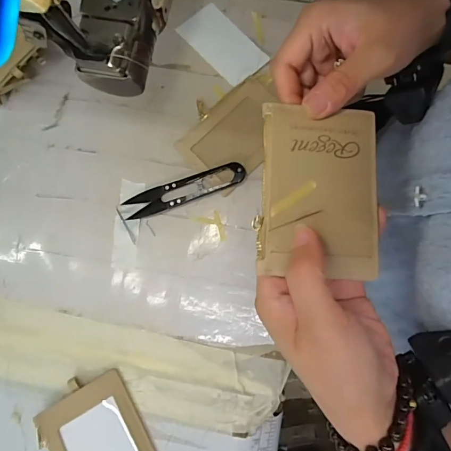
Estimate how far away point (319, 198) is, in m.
0.227
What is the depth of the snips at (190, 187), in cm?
36.1
